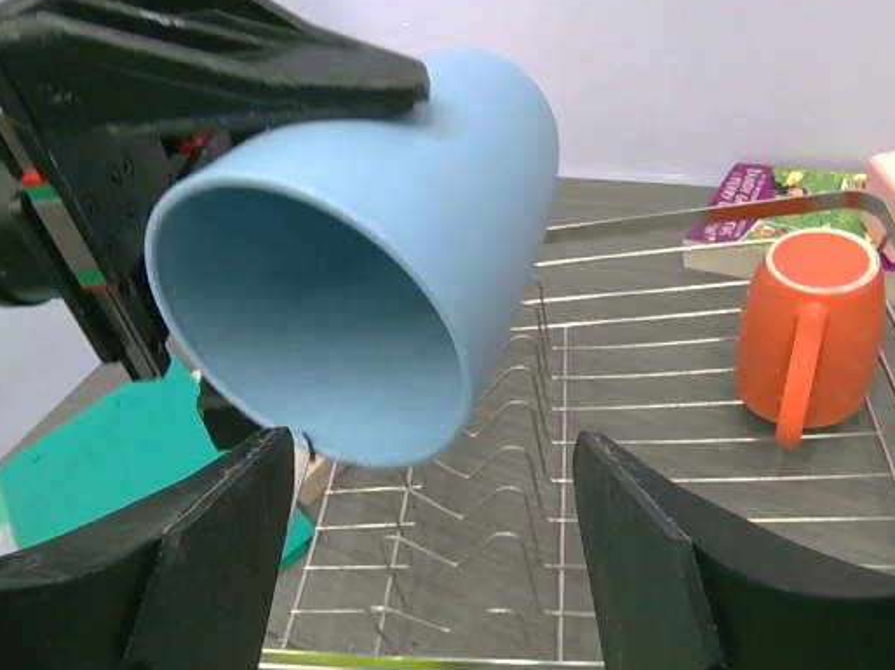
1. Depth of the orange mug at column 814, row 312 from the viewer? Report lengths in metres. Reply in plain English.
The range from the camera to the orange mug at column 814, row 312 is 0.367 metres.
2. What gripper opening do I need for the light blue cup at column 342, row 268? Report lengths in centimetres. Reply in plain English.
The light blue cup at column 342, row 268 measures 9.3 centimetres across.
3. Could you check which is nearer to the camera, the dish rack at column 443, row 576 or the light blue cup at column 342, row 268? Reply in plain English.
Weighing the dish rack at column 443, row 576 against the light blue cup at column 342, row 268 for camera distance, the nearer is the light blue cup.
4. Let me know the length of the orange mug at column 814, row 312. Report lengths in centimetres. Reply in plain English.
The span of the orange mug at column 814, row 312 along its longest direction is 12.9 centimetres.
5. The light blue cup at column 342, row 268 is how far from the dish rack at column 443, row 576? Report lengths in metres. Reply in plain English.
The light blue cup at column 342, row 268 lies at a distance from the dish rack at column 443, row 576 of about 0.314 metres.
